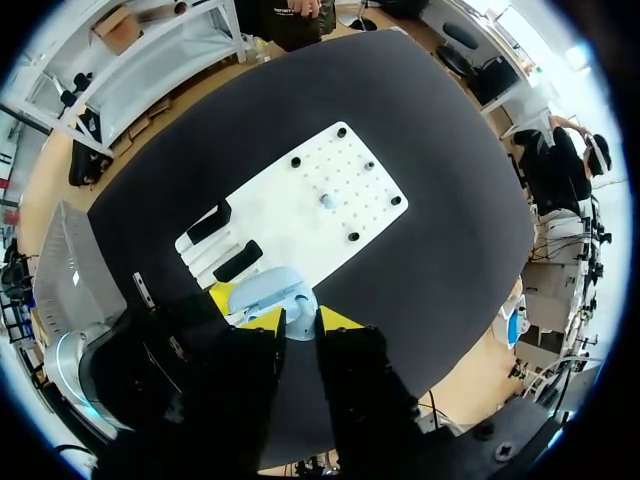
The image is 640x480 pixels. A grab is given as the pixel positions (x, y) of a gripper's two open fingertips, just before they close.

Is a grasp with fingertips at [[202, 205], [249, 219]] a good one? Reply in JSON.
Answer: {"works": true}

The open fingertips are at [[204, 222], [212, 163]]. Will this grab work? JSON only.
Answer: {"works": false, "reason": "finger_hits_object"}

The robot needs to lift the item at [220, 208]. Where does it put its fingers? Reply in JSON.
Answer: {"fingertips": [[205, 211], [223, 237]]}

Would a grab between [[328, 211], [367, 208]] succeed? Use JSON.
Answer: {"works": false, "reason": "finger_hits_object"}

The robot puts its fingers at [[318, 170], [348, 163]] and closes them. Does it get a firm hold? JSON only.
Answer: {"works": false, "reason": "misses"}

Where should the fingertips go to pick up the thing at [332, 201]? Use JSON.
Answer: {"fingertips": [[314, 192], [339, 215]]}

